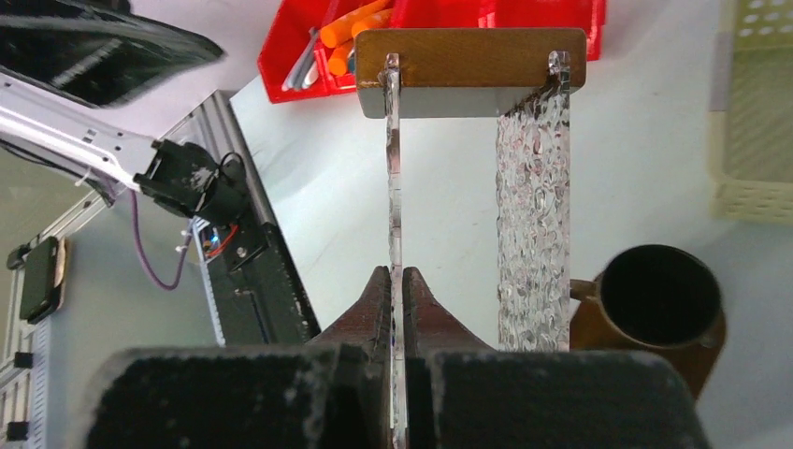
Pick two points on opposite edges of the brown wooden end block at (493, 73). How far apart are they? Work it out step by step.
Physical span ≈ 7.4 cm
Edge pixels: (355, 73), (585, 73)
Span in pixels = 585 − 355 = 230 px
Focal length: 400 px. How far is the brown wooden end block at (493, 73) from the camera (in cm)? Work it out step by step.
Depth = focal length × physical span / span in pixels = 400 × 7.4 / 230 = 12.9 cm
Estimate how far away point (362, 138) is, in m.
0.574
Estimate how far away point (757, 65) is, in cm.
38.7
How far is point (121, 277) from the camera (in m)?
0.681
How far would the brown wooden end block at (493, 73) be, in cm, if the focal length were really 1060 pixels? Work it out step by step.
Depth = focal length × physical span / span in pixels = 1060 × 7.4 / 230 = 34.1 cm
